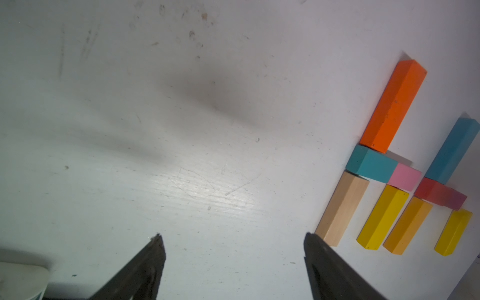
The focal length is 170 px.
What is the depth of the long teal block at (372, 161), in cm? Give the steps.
Physical size ≈ 2.9 cm
Opposite edges: (366, 177), (377, 152)
Size in pixels = √((377 − 366)² + (177 − 152)²) = 27 px
Depth = focal length × physical size ÷ size in pixels = 170 × 2.9 ÷ 27 = 18.3 cm
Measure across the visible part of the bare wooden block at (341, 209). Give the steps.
Physical size ≈ 3.2 cm
Opposite edges: (328, 203), (352, 214)
Size in pixels = √((352 − 328)² + (214 − 203)²) = 26 px
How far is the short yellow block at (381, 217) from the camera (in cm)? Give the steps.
Physical size ≈ 8.9 cm
Opposite edges: (365, 248), (398, 189)
Size in pixels = √((398 − 365)² + (248 − 189)²) = 68 px
Depth = focal length × physical size ÷ size in pixels = 170 × 8.9 ÷ 68 = 22.2 cm
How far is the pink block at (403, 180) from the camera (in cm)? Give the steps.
Physical size ≈ 2.9 cm
Opposite edges: (400, 188), (409, 167)
Size in pixels = √((409 − 400)² + (188 − 167)²) = 23 px
Depth = focal length × physical size ÷ size in pixels = 170 × 2.9 ÷ 23 = 21.4 cm
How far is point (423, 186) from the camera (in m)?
0.248
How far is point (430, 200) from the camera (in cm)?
25.0
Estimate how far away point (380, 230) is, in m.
0.234
